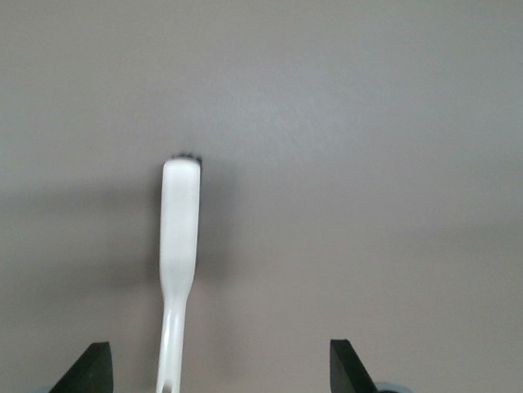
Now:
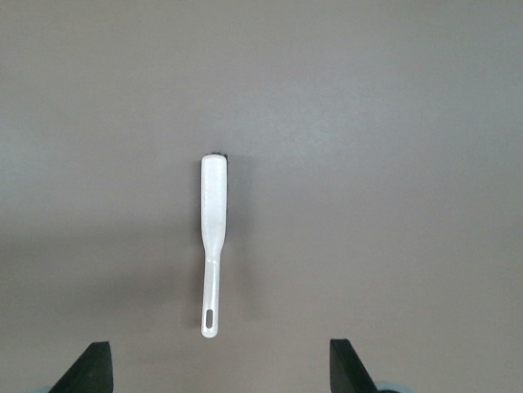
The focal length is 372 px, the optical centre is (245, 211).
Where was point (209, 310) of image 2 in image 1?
[166, 387]
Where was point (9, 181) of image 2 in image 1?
out of view
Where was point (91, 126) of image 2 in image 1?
out of view
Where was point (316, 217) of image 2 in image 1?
[322, 249]
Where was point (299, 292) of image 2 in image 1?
[292, 348]
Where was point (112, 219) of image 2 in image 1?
[30, 242]
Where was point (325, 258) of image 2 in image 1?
[330, 304]
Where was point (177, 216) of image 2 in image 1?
[127, 241]
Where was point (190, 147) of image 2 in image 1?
[147, 143]
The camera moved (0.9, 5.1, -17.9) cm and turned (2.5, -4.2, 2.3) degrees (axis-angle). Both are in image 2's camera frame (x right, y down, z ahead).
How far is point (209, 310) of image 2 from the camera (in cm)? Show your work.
In image 1: (166, 387)
Lens distortion: small
Corrected for the turn = (166, 387) rotated by (-2.5, 4.2, -2.3) degrees = (200, 408)
Disparity in y = 408 - 310 = 98 px
Pixels from centre = 408 - 211 = 197 px
Depth = (focal length * move down - pixels from centre * move ahead) / disparity = (372 * 5.1 - 197 * (-17.9)) / 98 = (1897.2 - (-3526.3)) / 98 = 5423.5 / 98 = 55.3 cm
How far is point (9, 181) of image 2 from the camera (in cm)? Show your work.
In image 1: out of view, so can't triangulate
Depth ≈ 60.1 cm
